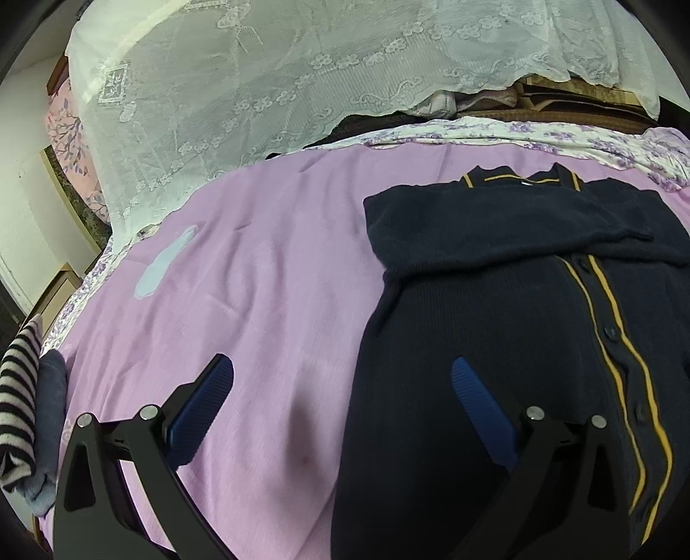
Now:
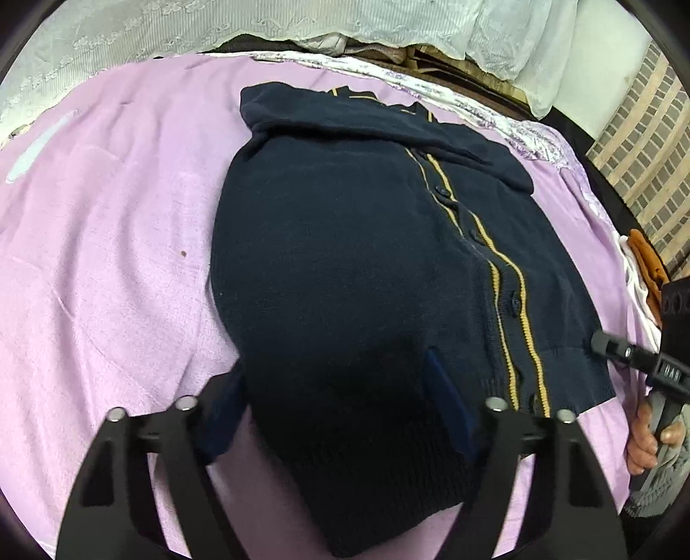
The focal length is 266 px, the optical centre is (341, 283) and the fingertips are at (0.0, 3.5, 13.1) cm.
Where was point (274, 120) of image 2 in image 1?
[408, 267]
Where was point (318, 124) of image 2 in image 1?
[460, 259]
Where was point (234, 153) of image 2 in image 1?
[365, 320]
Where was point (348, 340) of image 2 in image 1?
out of view
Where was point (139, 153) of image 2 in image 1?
[260, 311]
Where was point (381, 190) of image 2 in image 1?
[541, 363]
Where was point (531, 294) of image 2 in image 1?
out of view
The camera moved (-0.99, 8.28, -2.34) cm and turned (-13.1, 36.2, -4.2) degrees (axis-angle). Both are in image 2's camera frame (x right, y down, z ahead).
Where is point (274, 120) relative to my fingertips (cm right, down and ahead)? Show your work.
Match in image 1: (408, 267)
Lens distortion: too large to triangulate
Depth by eye ~ 19.8 cm
Right of the camera ~ -5.9 cm
Down from the camera ~ -14.4 cm
From the fingertips = (right, down, depth) - fingertips = (-5.9, -14.4, 19.8) - (0.0, 3.5, 13.1) = (-5.9, -17.9, 6.7) cm
Is that point where the fingertips would close? no
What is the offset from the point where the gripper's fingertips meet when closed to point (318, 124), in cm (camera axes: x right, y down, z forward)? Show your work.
Match in image 1: (460, 259)
Lens distortion: too large to triangulate
Depth by eye ~ 20.6 cm
Right of the camera ~ -2.1 cm
Down from the camera ~ -14.2 cm
From the fingertips = (right, down, depth) - fingertips = (-2.1, -14.2, 20.6) - (0.0, 3.5, 13.1) = (-2.1, -17.7, 7.5) cm
Is that point where the fingertips would close? no
